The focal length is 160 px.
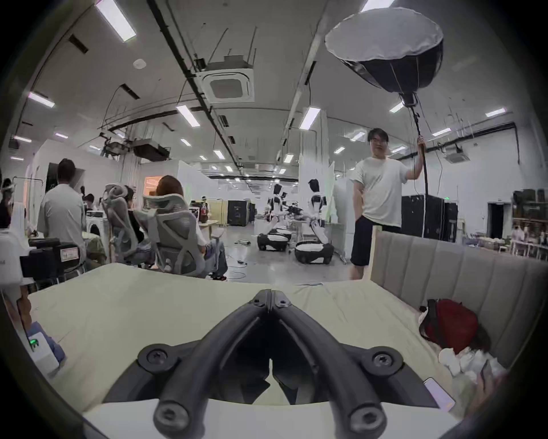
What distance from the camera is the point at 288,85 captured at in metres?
3.780

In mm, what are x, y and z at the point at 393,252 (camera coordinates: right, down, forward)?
(682, 188, 751)

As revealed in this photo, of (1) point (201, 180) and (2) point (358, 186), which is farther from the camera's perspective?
(1) point (201, 180)

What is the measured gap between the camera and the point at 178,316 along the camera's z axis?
1.691ft

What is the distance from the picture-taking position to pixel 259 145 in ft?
23.503

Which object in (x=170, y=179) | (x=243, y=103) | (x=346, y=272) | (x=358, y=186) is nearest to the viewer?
(x=170, y=179)

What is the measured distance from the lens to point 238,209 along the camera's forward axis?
6.822 meters

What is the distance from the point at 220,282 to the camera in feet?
2.982

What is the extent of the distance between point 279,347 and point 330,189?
369.8 centimetres

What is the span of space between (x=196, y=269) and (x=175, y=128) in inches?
272.13

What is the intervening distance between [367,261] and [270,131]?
6.538 metres

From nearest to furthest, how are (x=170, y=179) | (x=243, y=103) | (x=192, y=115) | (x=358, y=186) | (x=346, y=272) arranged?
1. (x=170, y=179)
2. (x=358, y=186)
3. (x=346, y=272)
4. (x=192, y=115)
5. (x=243, y=103)

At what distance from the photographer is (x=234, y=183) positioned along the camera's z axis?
7381 mm

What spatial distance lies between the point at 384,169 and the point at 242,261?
2491mm

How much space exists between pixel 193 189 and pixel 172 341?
6.966 m

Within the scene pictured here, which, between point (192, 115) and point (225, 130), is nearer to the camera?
point (192, 115)

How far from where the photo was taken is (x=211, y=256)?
1339 mm

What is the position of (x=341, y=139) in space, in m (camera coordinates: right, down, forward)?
(2.763, -3.306, 5.768)

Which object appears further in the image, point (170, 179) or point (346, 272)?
point (346, 272)

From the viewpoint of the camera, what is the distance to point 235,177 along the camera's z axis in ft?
23.872

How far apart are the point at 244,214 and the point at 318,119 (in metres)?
4.918

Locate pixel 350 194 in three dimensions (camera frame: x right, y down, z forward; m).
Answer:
(1.433, -0.472, 2.791)

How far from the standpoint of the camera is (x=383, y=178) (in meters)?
1.169
